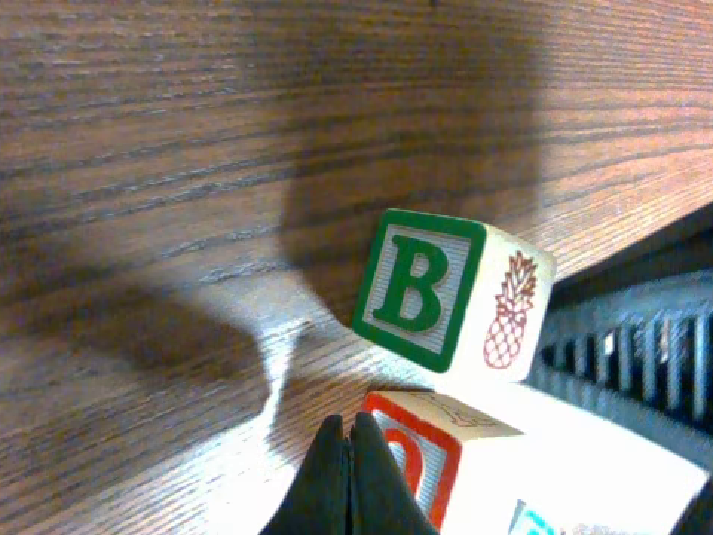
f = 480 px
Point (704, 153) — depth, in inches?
Approx. 10.1 inches
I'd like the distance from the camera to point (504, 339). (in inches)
Approx. 4.0 inches
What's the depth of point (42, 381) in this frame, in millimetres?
Approx. 73 millimetres
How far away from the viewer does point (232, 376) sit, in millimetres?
Approx. 95 millimetres
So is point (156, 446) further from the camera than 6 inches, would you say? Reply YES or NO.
NO
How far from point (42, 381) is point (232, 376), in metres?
Approx. 0.032 metres
